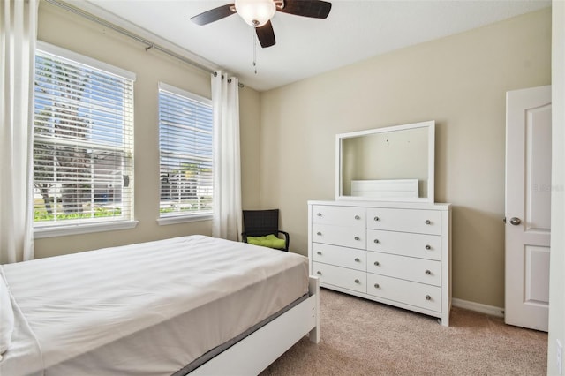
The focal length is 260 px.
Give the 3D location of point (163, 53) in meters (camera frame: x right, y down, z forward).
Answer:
(-1.33, -1.51, 2.93)

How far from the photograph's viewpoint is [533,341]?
2014 mm

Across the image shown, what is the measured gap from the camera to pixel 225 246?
2176 millimetres

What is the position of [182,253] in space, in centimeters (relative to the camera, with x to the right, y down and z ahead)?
(-75, 49, 196)

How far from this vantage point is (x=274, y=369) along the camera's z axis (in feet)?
5.54

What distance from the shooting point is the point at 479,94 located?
2512 mm

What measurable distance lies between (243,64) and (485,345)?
3672mm

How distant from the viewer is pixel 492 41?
97.1 inches

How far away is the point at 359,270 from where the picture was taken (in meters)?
2.75

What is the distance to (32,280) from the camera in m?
1.40

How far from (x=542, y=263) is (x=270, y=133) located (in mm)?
3357

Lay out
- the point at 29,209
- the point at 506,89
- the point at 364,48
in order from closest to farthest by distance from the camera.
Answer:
the point at 29,209
the point at 506,89
the point at 364,48

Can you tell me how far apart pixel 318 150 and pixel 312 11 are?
1.93 meters

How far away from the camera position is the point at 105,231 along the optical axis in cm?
249

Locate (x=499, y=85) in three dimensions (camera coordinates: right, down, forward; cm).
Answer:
(201, -96, 243)

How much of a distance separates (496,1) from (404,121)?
1172mm

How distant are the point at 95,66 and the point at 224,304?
97.8 inches

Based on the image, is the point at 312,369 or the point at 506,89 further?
the point at 506,89

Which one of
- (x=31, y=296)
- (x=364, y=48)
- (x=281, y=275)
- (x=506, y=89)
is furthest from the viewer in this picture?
(x=364, y=48)

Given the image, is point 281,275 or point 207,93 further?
point 207,93

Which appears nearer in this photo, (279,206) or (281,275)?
(281,275)

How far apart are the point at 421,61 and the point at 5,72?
11.9 feet

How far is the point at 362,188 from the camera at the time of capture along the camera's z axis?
3107 millimetres
